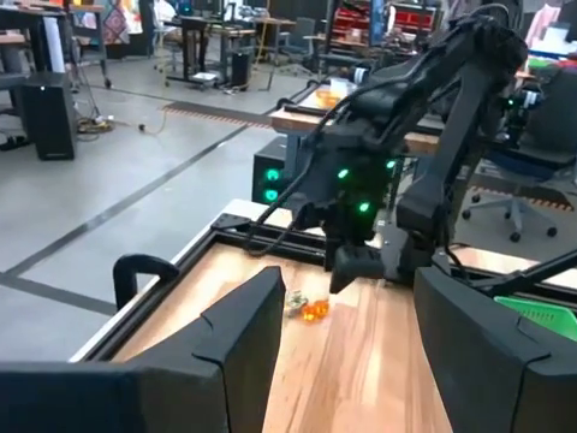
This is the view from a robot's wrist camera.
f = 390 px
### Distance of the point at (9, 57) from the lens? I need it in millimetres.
3235 millimetres

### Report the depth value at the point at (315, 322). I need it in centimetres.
56.6 centimetres

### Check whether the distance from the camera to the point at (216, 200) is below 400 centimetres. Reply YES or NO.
YES

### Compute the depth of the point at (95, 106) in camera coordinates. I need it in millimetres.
4163 millimetres

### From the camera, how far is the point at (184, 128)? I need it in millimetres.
4151 millimetres

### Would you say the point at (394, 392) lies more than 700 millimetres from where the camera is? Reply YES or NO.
NO

